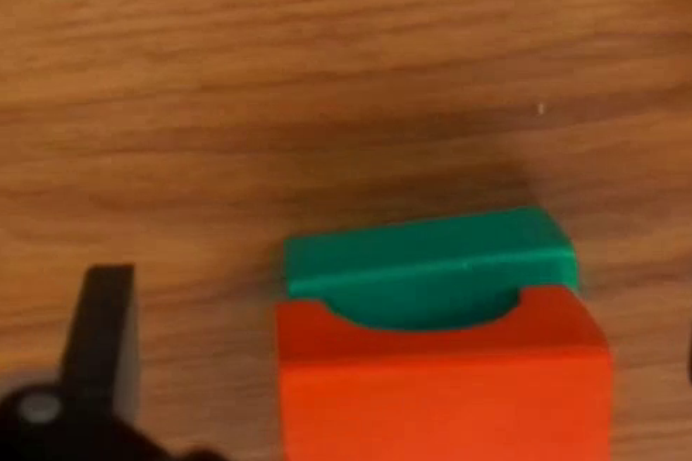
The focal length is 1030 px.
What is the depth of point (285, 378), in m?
0.198
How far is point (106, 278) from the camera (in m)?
0.144
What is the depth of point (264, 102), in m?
0.234
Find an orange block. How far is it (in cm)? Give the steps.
Position in the image: (462, 410)
Endpoints: (280, 402), (611, 383)
Apparent span = √((611 − 280)² + (402 − 383)²) = 332 px
Actual span ≈ 6.2 cm
Depth = focal length × actual span / apparent span = 1030 × 6.2 / 332 = 19.2 cm
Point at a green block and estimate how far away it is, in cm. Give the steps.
Position in the image: (419, 277)
Endpoints: (286, 294), (574, 257)
Apparent span = √((574 − 286)² + (294 − 257)²) = 290 px
Actual span ≈ 6.0 cm
Depth = focal length × actual span / apparent span = 1030 × 6.0 / 290 = 21.3 cm
